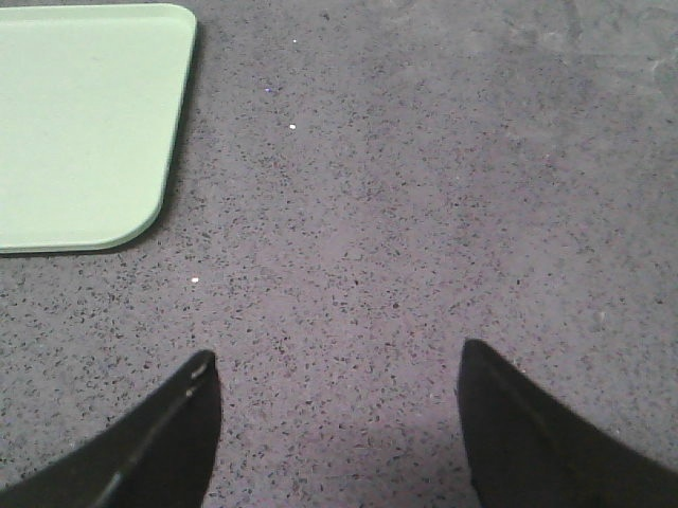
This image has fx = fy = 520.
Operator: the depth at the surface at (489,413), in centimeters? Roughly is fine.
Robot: 9
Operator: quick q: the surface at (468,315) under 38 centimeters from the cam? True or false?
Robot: true
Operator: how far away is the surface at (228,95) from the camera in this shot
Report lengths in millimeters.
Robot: 408
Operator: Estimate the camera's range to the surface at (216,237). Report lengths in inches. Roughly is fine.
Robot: 13
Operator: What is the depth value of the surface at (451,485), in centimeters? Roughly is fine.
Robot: 24
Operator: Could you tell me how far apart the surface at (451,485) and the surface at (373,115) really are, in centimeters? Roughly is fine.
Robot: 26
